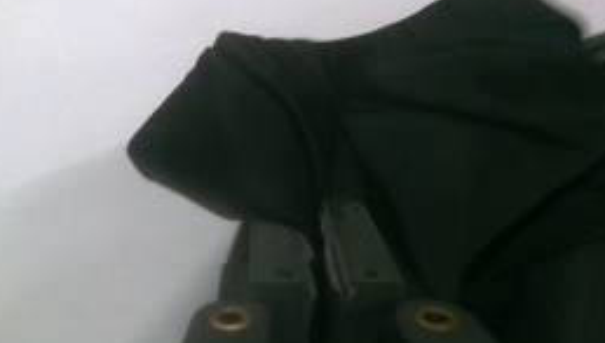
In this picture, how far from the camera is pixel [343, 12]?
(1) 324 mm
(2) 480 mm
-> (1) 324 mm
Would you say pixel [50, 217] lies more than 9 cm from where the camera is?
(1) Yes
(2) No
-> (1) Yes
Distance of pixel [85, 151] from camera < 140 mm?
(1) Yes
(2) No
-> (2) No
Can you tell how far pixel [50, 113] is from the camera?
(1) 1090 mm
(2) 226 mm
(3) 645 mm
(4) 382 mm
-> (2) 226 mm
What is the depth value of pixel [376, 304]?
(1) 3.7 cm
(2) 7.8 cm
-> (2) 7.8 cm
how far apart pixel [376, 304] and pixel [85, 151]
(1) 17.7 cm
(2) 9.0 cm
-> (1) 17.7 cm
